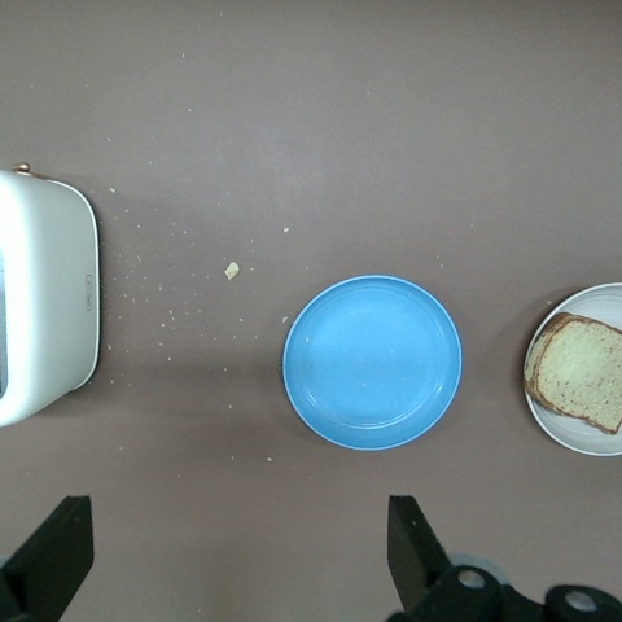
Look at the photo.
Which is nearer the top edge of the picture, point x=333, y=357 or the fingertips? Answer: point x=333, y=357
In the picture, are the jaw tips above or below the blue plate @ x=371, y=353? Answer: below
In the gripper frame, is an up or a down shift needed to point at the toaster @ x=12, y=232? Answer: up
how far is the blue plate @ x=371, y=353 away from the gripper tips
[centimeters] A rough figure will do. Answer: 42
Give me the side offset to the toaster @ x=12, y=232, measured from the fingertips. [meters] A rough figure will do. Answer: 0.20 left
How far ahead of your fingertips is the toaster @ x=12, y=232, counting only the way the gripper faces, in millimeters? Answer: 248
